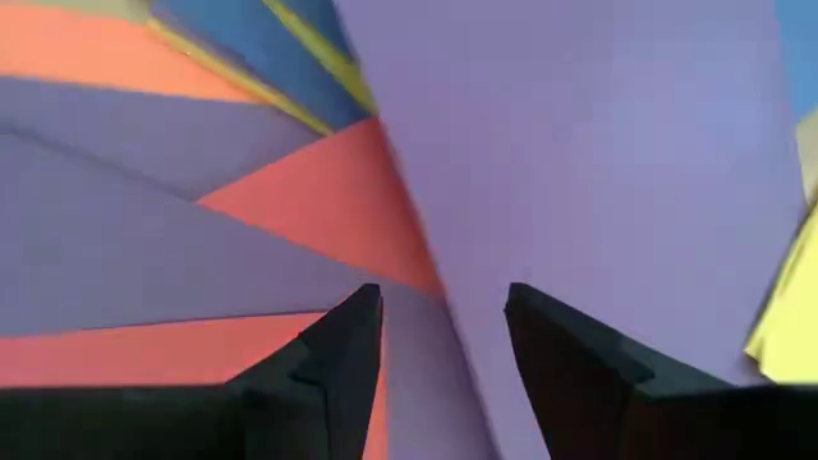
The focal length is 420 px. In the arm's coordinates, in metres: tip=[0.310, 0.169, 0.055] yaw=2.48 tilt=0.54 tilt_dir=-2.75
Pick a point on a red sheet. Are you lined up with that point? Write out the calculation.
Red sheet: pixel (334, 203)
Where the gripper would land: (399, 298)
Offset right in the picture ≈ -0.026 m
Offset up in the picture ≈ 0.035 m
Picture right, in the arm's axes = (cos(yaw), sin(yaw)) = (cos(2.48), sin(2.48)) = (-0.789, 0.614)
Picture up, in the arm's axes = (-sin(yaw), cos(yaw)) = (-0.614, -0.789)
Move = offset right * picture right + offset up * picture up = -0.026 * (-0.789, 0.614) + 0.035 * (-0.614, -0.789) = (-0.001, -0.044) m
Goal = tip + move = (0.310, 0.169) + (-0.001, -0.044) = (0.309, 0.125) m
Distance to move = sqrt((-0.001)^2 + (-0.044)^2) = 0.044 m
Lined up (within 0.02 m)? 0.044 >= 0.02, so no
